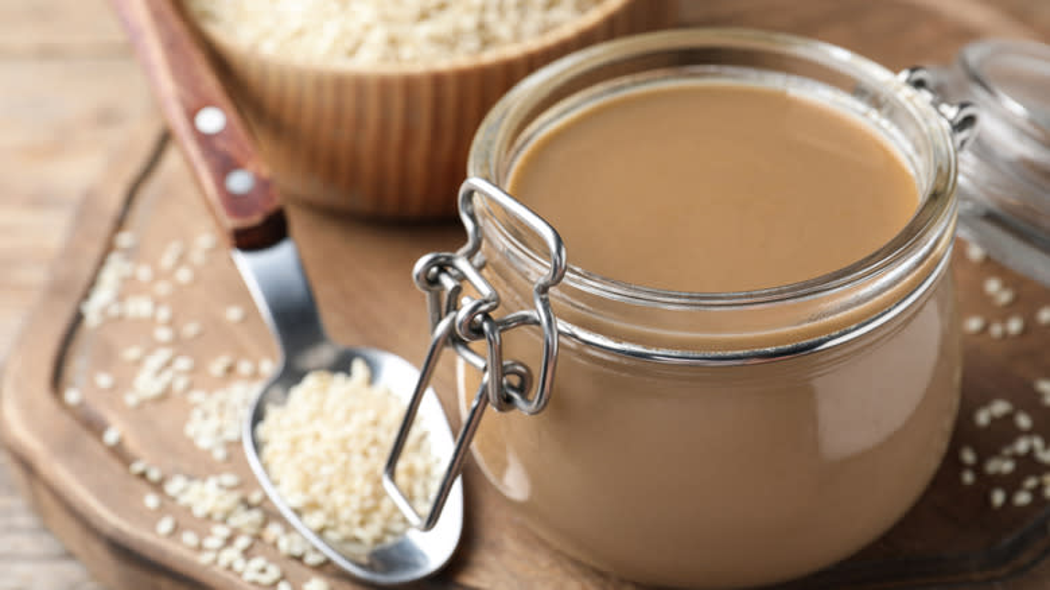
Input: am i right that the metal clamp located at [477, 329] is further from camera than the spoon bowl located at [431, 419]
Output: No.
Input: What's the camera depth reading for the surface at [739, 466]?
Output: 0.288 m.
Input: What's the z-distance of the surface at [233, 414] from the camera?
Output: 0.366 m.
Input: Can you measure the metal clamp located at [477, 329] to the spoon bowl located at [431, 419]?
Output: 0.072 m.
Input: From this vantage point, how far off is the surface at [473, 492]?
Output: 0.345 m.
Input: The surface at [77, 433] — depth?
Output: 0.365 m.
